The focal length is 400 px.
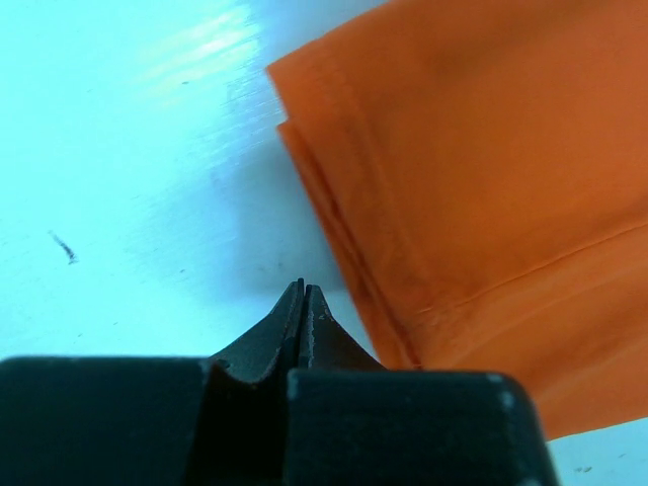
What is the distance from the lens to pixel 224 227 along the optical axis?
0.472ft

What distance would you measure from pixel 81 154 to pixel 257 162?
0.190ft

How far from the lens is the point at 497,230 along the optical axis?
0.147 meters

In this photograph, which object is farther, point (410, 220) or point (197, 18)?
point (410, 220)

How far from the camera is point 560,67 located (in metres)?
0.122

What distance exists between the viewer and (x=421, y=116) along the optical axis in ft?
0.423

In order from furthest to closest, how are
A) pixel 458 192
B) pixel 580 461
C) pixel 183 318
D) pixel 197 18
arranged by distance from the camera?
pixel 580 461
pixel 183 318
pixel 458 192
pixel 197 18

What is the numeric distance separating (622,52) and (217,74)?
0.408 ft

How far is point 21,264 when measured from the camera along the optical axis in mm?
147

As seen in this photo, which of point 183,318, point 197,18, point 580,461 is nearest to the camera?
point 197,18

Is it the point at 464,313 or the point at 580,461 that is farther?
the point at 580,461

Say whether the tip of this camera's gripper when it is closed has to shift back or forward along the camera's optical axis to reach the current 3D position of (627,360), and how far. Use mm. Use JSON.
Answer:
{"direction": "forward", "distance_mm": 23}

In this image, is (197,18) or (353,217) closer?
(197,18)

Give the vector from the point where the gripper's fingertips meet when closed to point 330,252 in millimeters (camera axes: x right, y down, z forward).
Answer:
(9, -15, 1)

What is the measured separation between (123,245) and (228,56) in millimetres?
77

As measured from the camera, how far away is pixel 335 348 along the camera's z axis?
86 millimetres

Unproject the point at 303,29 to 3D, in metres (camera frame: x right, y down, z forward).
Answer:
(-0.006, -0.064, 0.117)

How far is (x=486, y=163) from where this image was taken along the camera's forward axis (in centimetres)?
13.6

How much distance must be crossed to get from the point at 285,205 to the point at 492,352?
11.0 centimetres

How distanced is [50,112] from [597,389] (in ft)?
0.799

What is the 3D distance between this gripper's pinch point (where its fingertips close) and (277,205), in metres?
0.035

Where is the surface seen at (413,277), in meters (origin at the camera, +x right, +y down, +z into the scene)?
(0.035, 0.012, 0.152)

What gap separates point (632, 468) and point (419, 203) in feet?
0.702

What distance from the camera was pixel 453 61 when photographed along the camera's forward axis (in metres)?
0.121

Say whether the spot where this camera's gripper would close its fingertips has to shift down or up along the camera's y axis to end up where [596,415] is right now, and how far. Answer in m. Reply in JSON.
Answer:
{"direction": "down", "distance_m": 0.063}

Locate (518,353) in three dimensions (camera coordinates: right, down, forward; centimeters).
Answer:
(8.5, 4.7, 17.1)

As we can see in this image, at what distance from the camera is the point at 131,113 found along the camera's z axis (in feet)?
0.410
